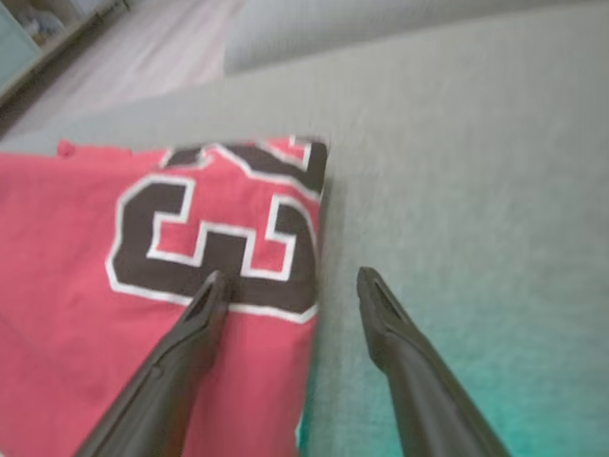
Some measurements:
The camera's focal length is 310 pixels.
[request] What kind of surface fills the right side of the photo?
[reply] It is a plain grey surface that looks like padded upholstery.
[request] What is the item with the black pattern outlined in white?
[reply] It is a piece of red fabric that looks folded, perhaps a garment.
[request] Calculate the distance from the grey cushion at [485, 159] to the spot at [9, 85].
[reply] 92.6 in
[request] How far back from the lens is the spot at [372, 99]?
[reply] 8.2 in
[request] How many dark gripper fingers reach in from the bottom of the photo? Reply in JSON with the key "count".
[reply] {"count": 2}
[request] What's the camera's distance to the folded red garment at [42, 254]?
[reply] 4.7 in
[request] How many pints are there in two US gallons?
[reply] There are 16 US pints in two US gallons.
